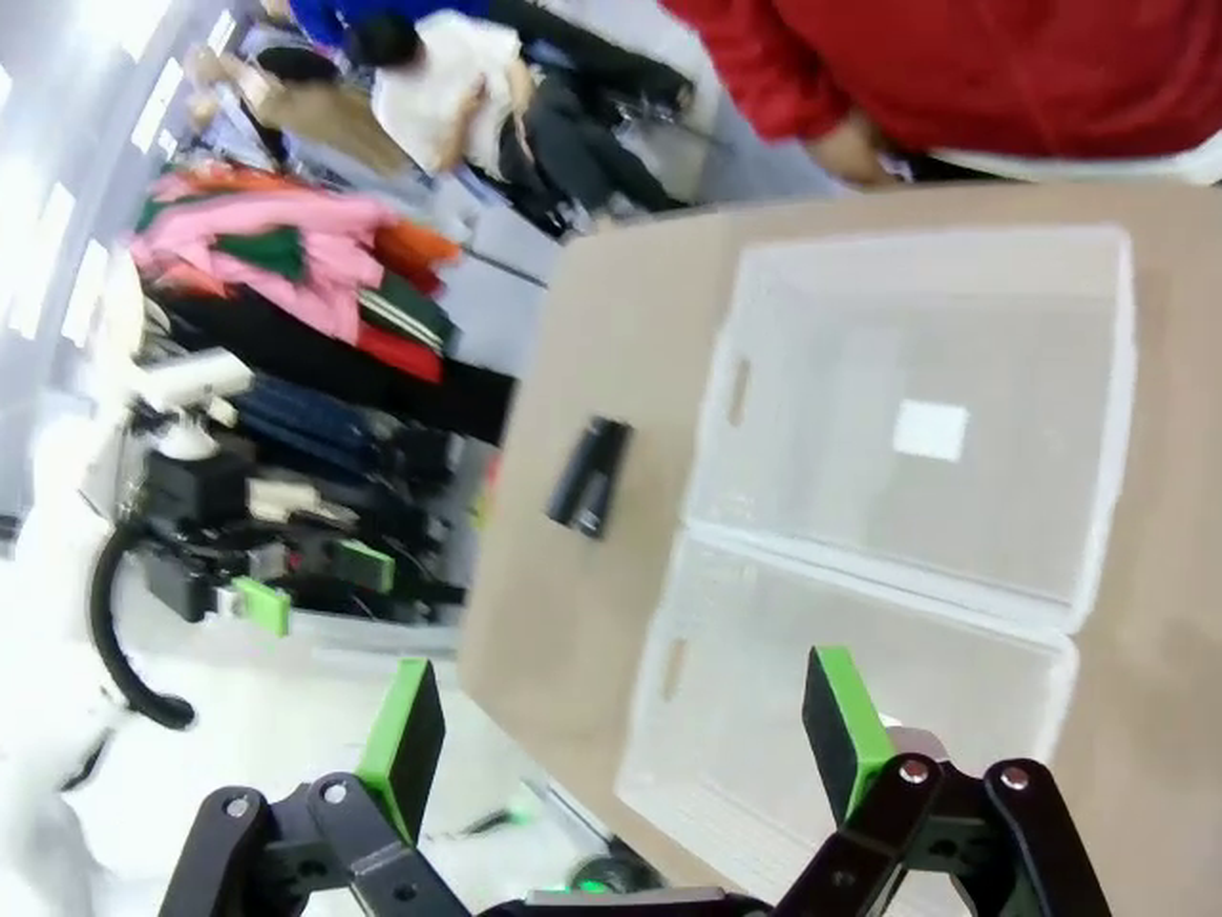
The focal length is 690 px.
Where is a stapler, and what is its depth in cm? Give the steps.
Location: (589, 474)
Endpoints: (573, 527), (604, 417)
Size in pixels = sqrt((604 - 573)^2 + (527 - 417)^2) = 114 px
Physical size ≈ 11.1 cm
Depth = focal length * physical size / size in pixels = 690 * 11.1 / 114 = 67.2 cm
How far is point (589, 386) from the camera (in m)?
0.76
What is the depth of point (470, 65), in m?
1.90
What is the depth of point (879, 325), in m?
0.48
